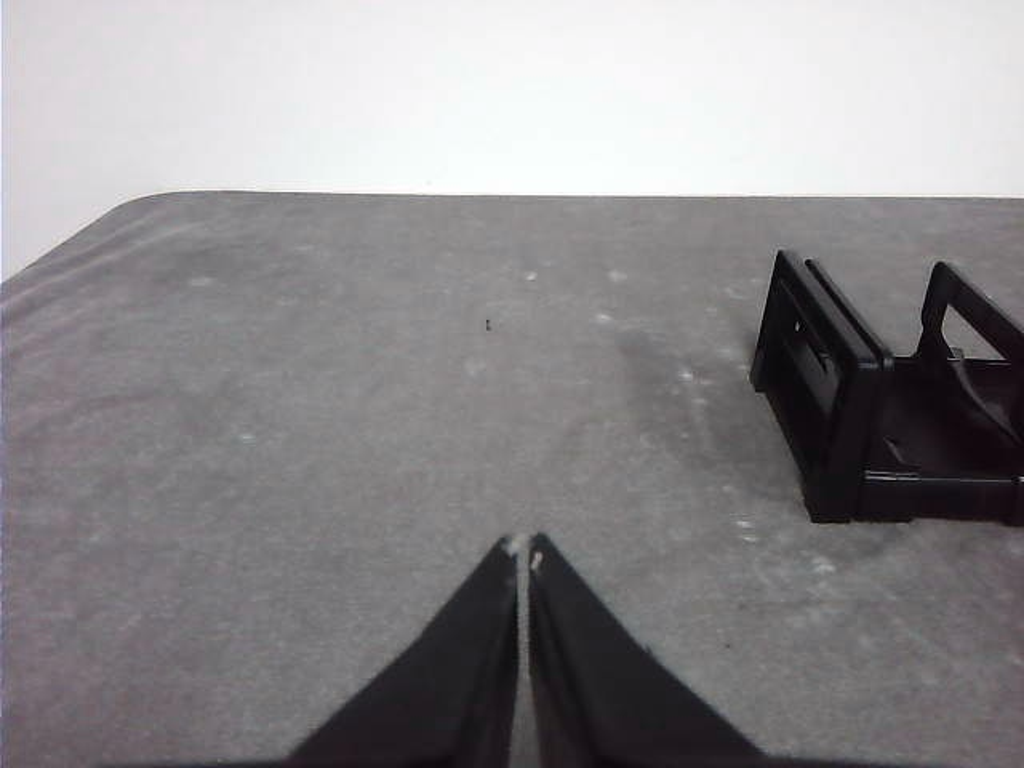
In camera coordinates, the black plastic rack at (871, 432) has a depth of 29.1 cm.
